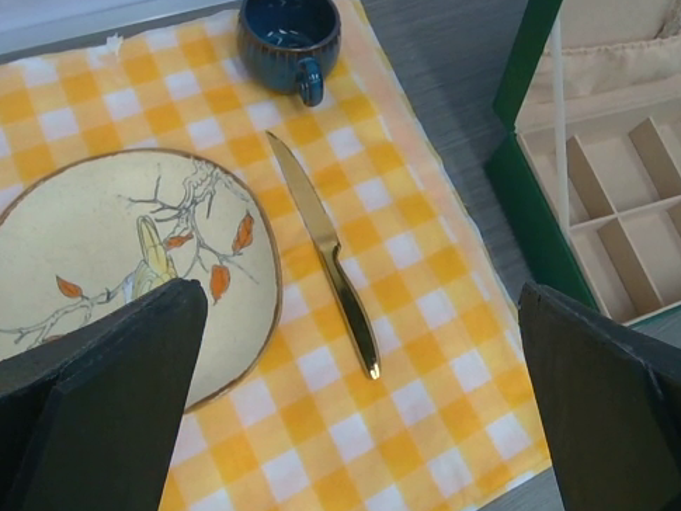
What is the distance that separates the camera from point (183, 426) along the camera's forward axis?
0.373 m

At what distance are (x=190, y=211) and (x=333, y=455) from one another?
0.202 metres

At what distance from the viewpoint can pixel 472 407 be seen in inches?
15.71

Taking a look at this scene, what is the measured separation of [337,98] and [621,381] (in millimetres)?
417

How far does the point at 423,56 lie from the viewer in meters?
0.506

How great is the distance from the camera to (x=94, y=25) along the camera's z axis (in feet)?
1.577

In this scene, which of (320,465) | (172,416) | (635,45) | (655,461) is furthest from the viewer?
(635,45)

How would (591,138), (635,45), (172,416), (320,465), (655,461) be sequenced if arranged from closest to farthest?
(655,461) < (172,416) < (320,465) < (635,45) < (591,138)

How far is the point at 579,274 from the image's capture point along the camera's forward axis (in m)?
0.389

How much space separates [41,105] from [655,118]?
52.7cm

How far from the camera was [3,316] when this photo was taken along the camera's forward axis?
0.367 m

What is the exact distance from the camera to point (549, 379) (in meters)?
0.125

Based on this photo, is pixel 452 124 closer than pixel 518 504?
No

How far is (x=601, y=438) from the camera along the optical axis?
0.320 feet

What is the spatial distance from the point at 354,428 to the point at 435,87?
0.305m

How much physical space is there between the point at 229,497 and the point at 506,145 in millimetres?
324

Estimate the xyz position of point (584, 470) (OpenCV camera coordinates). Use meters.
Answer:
(0.047, 0.042, 0.106)

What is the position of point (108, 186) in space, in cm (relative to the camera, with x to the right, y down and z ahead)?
(-16.9, -5.1, 40.9)

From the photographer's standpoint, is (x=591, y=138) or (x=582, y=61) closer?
(x=582, y=61)

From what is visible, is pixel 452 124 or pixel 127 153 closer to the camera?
pixel 127 153

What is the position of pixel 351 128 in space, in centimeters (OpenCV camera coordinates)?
(1.0, -10.8, 46.5)

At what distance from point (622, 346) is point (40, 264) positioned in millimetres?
389

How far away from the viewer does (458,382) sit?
40.4 cm
